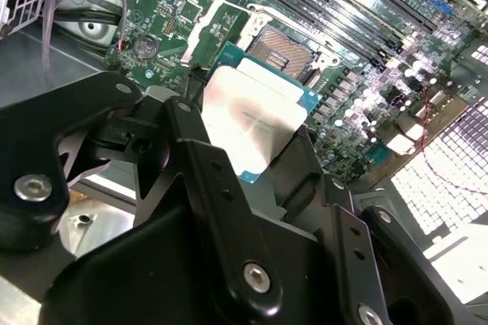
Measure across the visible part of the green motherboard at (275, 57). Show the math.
Real size ≈ 32.9 cm
Edges: (105, 57), (455, 57)
Apparent size = 455 - 105 = 350 px
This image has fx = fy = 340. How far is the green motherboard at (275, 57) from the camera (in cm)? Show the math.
Depth = focal length · real size / apparent size = 340 · 32.9 / 350 = 32.0 cm
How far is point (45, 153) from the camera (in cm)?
7.4
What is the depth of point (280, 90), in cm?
14.8
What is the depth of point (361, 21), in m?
0.297
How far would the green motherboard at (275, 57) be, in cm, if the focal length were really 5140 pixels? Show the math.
Depth = focal length · real size / apparent size = 5140 · 32.9 / 350 = 483.2 cm
